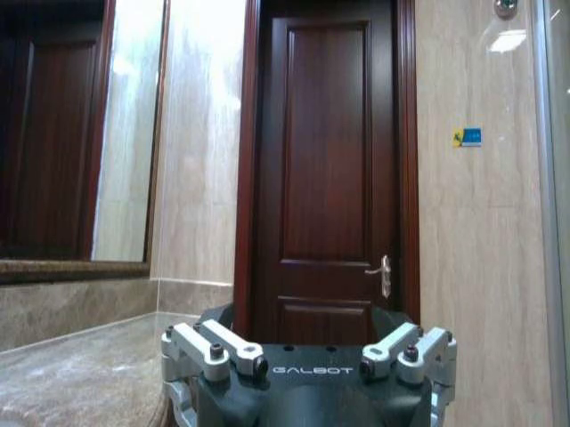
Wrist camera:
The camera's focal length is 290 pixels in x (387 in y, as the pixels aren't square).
The spot at (59,289) appears at a camera distance of 0.81m.
Relative to the camera, the spot at (512,173) sits at a depth of 1.23m.
The depth of the spot at (4,140) is 1.66m.
Relative to the camera, the spot at (275,333) sits at a depth of 1.35m.
The camera is separated from the spot at (191,155) by 1.40m.
The real-world distance between the spot at (59,289) and the spot at (512,173) is approximately 1.69m.
